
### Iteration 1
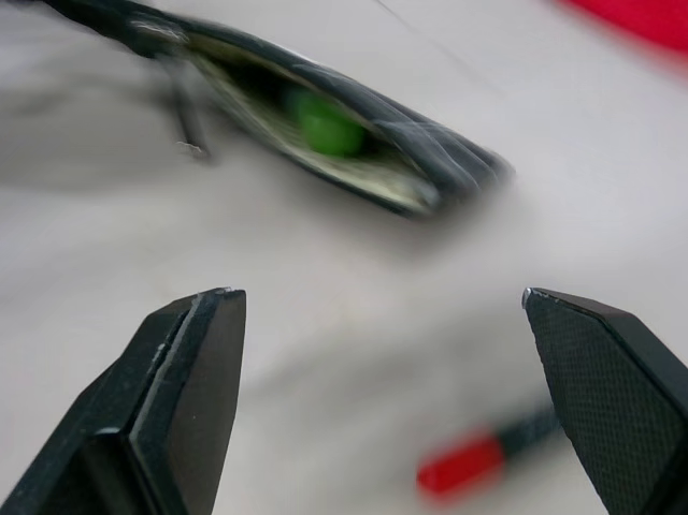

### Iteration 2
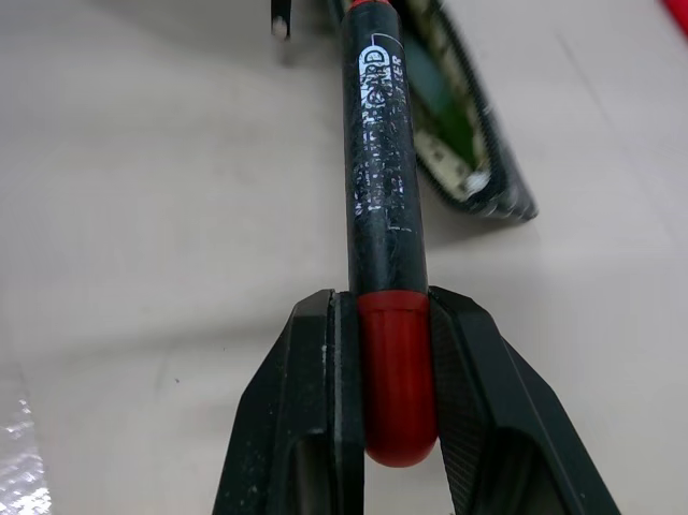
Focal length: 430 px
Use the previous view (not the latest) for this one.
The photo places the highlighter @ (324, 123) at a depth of 201 mm.
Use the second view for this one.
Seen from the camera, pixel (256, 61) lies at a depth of 218 mm.
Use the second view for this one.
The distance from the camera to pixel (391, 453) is 76 mm.
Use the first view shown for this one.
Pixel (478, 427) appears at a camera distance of 144 mm.
